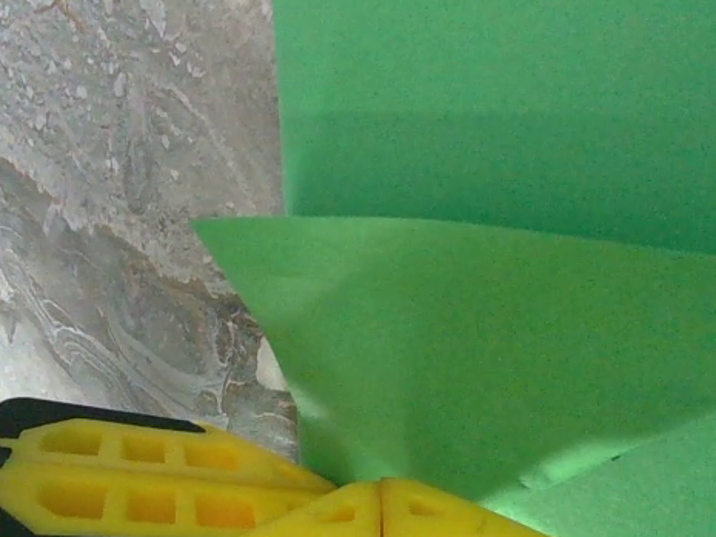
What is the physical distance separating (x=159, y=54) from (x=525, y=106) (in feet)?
0.257

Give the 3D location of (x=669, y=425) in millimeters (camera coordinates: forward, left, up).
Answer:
(78, -41, -21)

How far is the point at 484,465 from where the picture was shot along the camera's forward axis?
0.095m

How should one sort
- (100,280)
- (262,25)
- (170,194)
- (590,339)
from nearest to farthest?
(590,339), (262,25), (170,194), (100,280)

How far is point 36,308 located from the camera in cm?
18.6

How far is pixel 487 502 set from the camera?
9.7cm

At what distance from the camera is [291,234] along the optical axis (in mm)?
99

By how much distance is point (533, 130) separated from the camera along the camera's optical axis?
0.079 meters

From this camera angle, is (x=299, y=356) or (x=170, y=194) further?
(x=170, y=194)

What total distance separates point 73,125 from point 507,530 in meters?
0.134

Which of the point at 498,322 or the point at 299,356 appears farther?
the point at 299,356

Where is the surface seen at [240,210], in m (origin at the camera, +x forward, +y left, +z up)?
(0.118, 0.023, 0.011)

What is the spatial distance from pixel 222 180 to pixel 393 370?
0.169 feet

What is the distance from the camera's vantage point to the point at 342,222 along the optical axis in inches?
3.64

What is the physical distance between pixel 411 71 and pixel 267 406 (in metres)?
0.076

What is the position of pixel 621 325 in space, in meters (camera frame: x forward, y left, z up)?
(0.077, -0.034, -0.007)

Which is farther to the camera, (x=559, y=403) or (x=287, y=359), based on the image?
(x=287, y=359)

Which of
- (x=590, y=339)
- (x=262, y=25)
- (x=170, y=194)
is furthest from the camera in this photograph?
(x=170, y=194)

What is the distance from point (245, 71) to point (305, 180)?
2.3 centimetres

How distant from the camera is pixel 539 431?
88mm

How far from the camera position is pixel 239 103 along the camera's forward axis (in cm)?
11.1

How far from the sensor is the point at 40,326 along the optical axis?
0.617ft
